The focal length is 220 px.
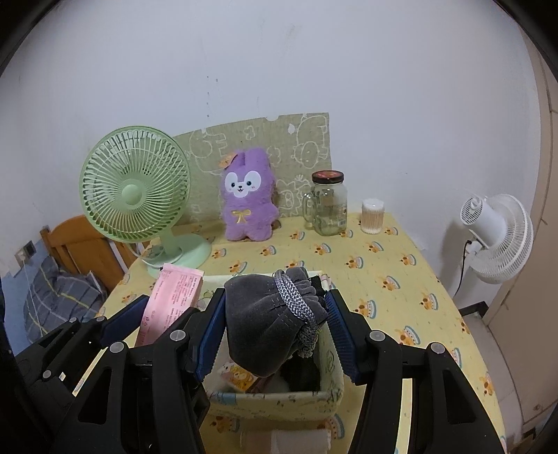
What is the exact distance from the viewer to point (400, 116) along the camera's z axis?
43.4cm

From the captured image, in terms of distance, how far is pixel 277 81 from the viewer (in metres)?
0.419

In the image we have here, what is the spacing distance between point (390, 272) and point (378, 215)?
15.3 cm

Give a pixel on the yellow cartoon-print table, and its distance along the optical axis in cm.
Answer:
(401, 279), 34.0 cm

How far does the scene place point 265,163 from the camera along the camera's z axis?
1.605 ft

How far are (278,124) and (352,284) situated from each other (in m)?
0.404

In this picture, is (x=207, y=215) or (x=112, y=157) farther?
(x=207, y=215)

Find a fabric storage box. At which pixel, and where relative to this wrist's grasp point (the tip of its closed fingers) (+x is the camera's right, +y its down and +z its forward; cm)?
(276,400), offset (-0.2, 8.4, -0.1)

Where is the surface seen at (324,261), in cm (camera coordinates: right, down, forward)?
(9.3, 4.4, 41.9)

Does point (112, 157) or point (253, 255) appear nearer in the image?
point (112, 157)

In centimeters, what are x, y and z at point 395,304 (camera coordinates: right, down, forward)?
(19.0, 10.5, 29.7)

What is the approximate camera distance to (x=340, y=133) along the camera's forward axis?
1.576 feet

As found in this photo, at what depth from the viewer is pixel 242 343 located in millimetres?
94

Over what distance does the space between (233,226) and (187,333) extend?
1.444 ft

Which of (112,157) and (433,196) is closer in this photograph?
(112,157)

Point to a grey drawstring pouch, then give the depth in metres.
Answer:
(265, 325), 0.095 metres

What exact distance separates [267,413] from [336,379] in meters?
0.077

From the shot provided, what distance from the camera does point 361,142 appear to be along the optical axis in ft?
1.597

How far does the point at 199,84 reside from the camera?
16.53 inches

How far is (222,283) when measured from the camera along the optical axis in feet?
0.853
